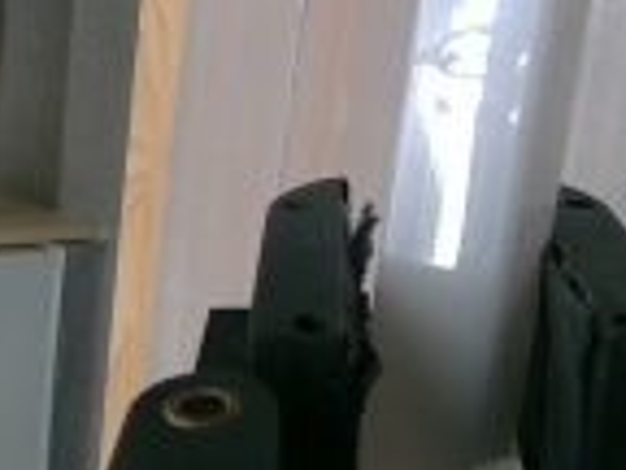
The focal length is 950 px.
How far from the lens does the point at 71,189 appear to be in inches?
64.95

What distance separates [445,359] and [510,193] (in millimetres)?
18

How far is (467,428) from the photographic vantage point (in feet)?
0.310

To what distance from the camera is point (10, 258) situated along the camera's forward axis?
4.847 ft

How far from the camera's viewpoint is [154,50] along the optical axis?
0.484 metres

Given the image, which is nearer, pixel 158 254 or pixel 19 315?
pixel 158 254

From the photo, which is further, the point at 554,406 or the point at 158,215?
the point at 158,215

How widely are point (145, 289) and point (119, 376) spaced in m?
0.055

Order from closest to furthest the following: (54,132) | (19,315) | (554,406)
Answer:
(554,406) < (19,315) < (54,132)

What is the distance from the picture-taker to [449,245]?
0.094 meters

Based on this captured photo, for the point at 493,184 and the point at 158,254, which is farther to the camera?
the point at 158,254

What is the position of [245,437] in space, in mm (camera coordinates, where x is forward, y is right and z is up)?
(73, -5, -16)

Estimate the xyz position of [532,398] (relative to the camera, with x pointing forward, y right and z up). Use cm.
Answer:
(9.5, 2.2, -1.6)

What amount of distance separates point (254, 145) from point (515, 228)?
1.135ft

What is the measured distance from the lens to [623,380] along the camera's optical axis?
7.9 centimetres

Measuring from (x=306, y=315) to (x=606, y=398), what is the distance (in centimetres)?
2.7

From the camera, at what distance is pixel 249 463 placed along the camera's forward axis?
0.231 ft

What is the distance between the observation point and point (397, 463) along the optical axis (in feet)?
0.325

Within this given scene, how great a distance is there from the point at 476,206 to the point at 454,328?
0.49 inches

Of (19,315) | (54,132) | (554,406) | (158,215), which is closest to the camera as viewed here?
(554,406)

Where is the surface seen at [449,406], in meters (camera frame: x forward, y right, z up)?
(0.095, 0.014, -0.017)

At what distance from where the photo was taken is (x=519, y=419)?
9.9 centimetres

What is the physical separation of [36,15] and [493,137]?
68.39 inches
